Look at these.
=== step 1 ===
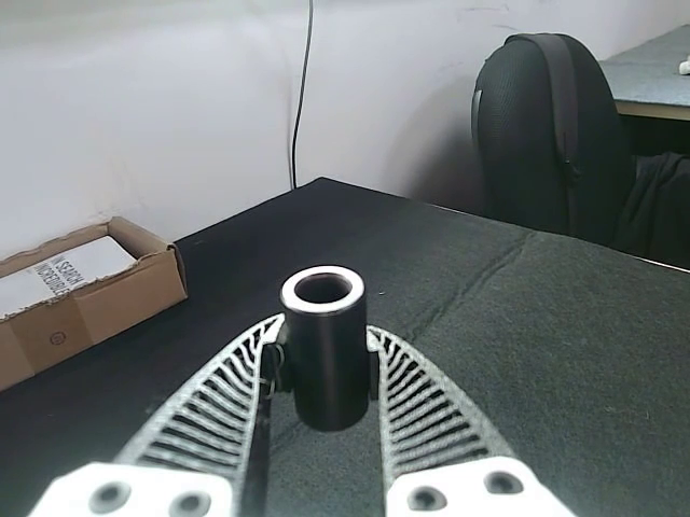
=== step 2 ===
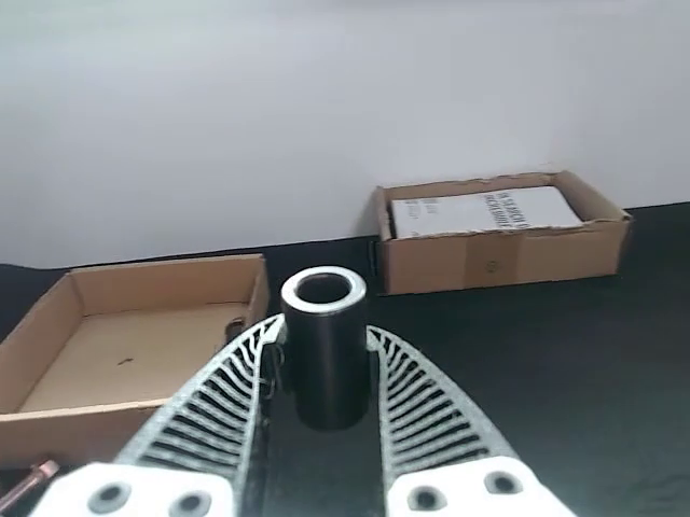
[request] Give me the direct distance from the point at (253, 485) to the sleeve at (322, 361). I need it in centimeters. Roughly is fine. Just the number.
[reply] 3
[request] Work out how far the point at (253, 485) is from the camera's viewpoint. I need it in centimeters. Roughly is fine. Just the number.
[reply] 9
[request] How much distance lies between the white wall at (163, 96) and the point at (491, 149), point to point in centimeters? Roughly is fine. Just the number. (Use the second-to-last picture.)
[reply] 41
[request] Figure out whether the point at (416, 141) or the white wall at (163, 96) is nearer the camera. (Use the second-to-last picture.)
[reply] white wall at (163, 96)
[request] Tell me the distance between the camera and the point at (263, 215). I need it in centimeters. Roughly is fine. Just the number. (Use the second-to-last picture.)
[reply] 60
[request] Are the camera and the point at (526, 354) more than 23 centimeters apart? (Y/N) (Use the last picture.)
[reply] Y
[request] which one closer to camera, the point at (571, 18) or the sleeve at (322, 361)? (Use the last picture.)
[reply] sleeve at (322, 361)
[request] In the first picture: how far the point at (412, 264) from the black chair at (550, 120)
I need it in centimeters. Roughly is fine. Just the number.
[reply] 40
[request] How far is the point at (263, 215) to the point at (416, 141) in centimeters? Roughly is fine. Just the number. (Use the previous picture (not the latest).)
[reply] 32
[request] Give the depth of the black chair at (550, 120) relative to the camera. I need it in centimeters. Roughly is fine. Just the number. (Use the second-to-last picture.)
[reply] 71
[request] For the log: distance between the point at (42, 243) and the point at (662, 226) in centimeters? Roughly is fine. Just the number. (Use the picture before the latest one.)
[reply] 98
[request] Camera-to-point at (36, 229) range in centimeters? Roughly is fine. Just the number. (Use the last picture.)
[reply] 48
